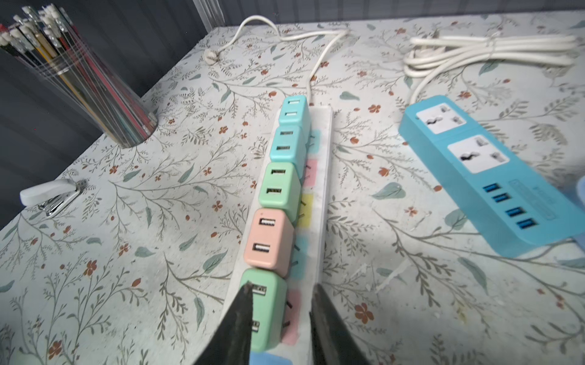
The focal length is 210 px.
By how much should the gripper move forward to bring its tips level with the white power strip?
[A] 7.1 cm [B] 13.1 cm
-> [B] 13.1 cm
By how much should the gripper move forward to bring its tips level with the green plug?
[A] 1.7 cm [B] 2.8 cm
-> [A] 1.7 cm
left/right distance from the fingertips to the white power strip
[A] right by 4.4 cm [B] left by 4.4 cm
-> [A] right by 4.4 cm
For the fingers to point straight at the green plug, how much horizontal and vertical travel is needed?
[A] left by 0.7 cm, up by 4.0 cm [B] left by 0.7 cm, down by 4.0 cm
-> [B] left by 0.7 cm, down by 4.0 cm
